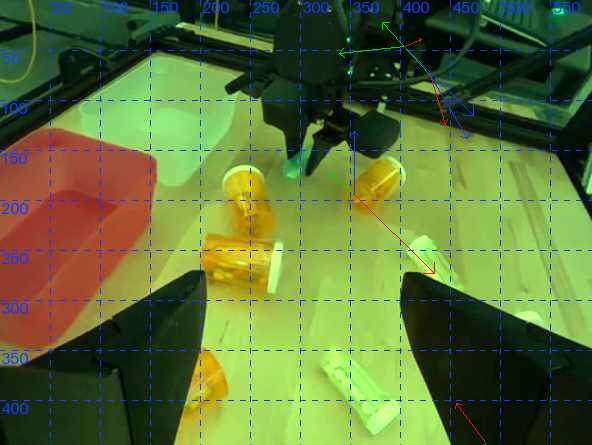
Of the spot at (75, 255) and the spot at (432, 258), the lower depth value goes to the spot at (75, 255).
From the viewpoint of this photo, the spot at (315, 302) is 36.7 centimetres away.
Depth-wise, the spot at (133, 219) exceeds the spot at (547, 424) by 29.0 centimetres.
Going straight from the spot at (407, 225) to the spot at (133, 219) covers 30.8 centimetres.
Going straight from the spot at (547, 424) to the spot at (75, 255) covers 28.2 centimetres.
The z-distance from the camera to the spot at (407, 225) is 48.4 centimetres.
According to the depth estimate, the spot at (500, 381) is 7.0 centimetres from the camera.
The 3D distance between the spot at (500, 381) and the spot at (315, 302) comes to 30.1 centimetres.
